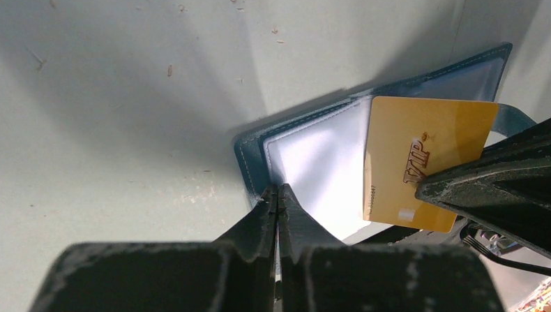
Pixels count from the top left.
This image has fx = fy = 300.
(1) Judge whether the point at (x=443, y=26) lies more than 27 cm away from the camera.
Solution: No
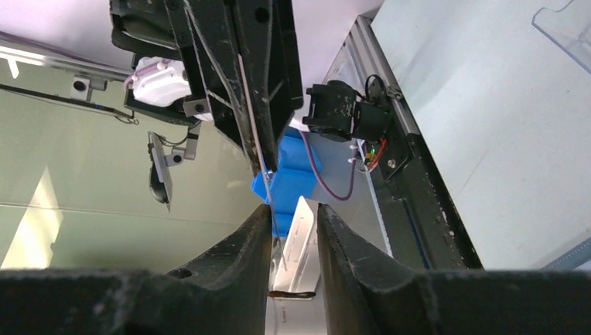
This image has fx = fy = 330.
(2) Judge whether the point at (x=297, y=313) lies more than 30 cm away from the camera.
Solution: Yes
